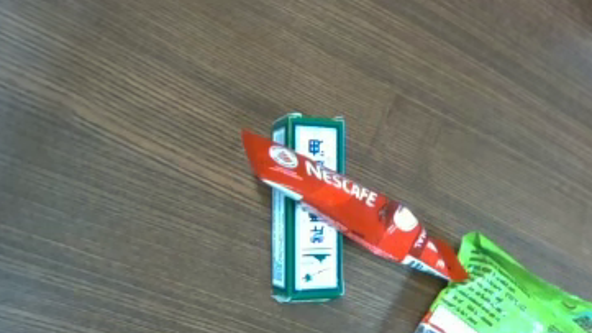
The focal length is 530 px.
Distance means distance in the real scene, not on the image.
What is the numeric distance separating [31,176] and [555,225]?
0.33 m

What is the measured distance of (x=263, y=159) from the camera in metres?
0.27

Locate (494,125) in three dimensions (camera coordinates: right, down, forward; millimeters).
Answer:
(130, -27, 354)

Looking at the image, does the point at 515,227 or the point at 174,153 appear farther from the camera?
the point at 515,227

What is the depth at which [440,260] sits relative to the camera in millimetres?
299

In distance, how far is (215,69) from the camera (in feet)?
0.96

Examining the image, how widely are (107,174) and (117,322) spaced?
75 mm

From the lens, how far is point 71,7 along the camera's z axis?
0.27 metres

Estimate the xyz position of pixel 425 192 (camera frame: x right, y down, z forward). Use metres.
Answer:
(0.080, 0.017, 0.331)

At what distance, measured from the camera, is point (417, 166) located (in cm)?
33.1

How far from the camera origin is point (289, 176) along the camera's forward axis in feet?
0.88

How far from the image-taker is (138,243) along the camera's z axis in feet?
0.88

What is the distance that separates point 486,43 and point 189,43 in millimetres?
196

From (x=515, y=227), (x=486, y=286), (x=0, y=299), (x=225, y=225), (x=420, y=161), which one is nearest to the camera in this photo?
(x=0, y=299)

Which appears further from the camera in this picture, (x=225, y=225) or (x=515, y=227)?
(x=515, y=227)

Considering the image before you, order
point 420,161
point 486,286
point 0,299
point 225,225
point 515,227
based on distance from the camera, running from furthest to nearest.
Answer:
1. point 515,227
2. point 420,161
3. point 486,286
4. point 225,225
5. point 0,299

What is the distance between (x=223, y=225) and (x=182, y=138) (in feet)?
0.17

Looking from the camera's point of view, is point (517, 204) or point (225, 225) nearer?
point (225, 225)

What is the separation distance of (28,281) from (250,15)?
0.18m

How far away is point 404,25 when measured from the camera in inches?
13.25

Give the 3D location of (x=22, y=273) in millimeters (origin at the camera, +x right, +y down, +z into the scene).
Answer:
(-132, 51, 250)

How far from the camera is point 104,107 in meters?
0.27

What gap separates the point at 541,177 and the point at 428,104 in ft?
0.33
